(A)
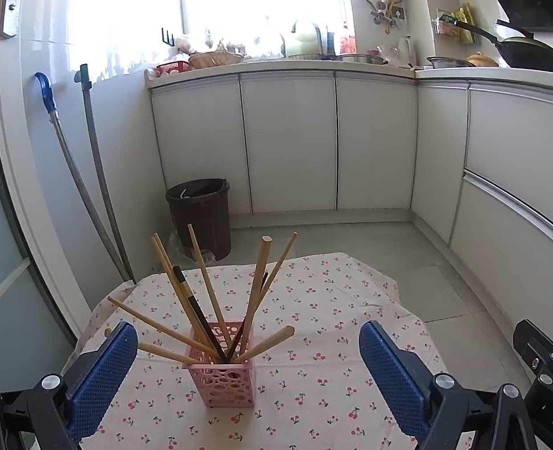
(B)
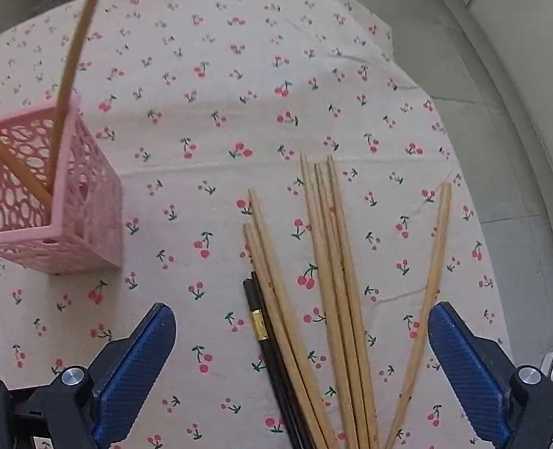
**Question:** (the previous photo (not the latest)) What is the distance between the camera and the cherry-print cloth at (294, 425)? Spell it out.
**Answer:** twenty-seven centimetres

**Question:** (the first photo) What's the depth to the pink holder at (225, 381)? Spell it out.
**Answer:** twenty-seven centimetres

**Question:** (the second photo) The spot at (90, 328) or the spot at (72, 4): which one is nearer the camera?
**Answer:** the spot at (90, 328)

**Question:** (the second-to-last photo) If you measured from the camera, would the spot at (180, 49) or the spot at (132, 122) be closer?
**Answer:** the spot at (132, 122)

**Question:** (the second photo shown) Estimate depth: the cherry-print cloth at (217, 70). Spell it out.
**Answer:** twenty-seven centimetres

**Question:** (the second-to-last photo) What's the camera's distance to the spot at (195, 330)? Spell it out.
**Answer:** thirty centimetres

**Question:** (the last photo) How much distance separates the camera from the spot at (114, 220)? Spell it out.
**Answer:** twenty-one centimetres

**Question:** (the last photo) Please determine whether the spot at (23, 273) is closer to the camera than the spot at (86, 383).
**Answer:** nope

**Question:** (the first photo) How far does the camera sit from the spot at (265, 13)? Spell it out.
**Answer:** one hundred forty-two centimetres

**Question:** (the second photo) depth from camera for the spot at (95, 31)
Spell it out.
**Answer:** twenty-seven centimetres

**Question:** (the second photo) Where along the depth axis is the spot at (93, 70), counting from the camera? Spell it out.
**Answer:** twenty-six centimetres

